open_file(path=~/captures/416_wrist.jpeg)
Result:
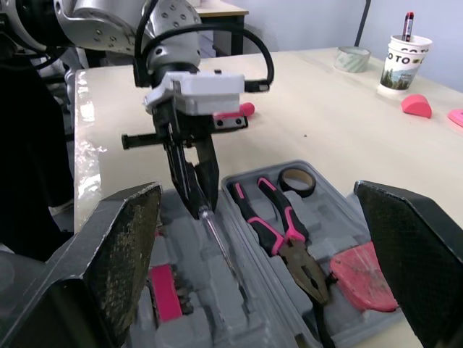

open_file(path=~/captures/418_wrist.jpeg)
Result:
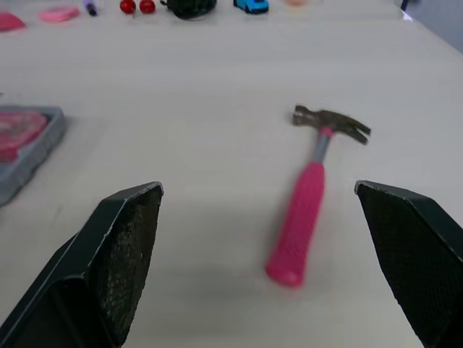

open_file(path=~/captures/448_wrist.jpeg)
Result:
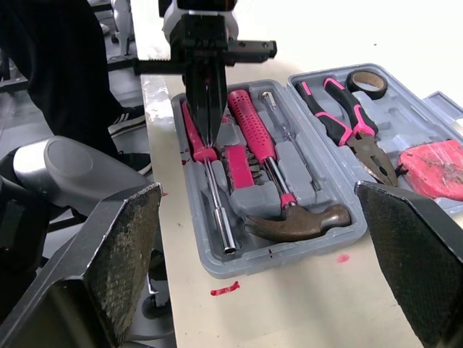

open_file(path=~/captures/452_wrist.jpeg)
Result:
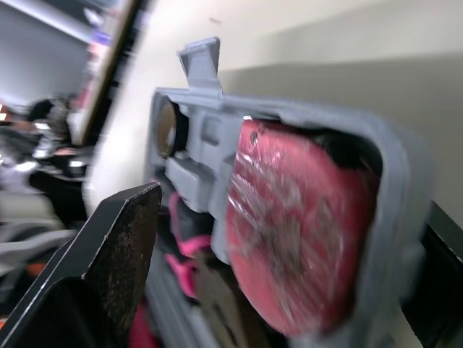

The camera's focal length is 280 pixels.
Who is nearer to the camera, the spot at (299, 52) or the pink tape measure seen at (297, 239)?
pink tape measure seen at (297, 239)
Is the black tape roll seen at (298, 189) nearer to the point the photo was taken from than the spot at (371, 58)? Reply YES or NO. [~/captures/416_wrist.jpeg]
YES
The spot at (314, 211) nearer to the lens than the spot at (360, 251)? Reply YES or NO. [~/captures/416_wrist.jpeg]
NO
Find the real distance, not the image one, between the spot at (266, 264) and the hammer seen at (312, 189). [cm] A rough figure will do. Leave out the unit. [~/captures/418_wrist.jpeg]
7
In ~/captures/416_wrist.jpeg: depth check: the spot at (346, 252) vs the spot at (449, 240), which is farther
spot at (346, 252)
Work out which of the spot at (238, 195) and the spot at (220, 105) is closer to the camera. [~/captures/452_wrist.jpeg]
spot at (238, 195)
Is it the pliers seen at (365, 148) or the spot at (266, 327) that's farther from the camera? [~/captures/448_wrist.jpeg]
pliers seen at (365, 148)
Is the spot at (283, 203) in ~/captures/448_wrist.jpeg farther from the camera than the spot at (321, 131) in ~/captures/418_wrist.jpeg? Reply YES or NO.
NO
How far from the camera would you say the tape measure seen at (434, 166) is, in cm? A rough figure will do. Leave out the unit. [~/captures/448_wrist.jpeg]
23
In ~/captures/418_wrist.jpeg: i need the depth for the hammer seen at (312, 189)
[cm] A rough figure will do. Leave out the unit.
21
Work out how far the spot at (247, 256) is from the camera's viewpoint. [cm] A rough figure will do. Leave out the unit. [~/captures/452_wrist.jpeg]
9
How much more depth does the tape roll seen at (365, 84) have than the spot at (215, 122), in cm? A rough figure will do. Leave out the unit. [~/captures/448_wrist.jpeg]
9
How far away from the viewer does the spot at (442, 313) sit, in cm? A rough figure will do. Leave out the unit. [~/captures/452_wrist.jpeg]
6
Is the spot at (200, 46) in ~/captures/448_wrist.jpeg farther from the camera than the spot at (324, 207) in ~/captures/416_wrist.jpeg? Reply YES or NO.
NO
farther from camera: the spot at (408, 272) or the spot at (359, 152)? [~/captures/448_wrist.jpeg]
spot at (359, 152)
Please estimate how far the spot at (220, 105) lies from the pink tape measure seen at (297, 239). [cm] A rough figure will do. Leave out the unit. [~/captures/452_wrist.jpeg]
7
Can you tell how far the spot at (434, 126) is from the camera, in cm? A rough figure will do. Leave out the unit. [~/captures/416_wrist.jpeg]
48
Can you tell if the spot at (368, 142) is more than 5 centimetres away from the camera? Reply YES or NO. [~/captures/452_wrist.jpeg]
YES
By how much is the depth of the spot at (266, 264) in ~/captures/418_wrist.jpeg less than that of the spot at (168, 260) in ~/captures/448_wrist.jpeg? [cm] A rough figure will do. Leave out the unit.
3
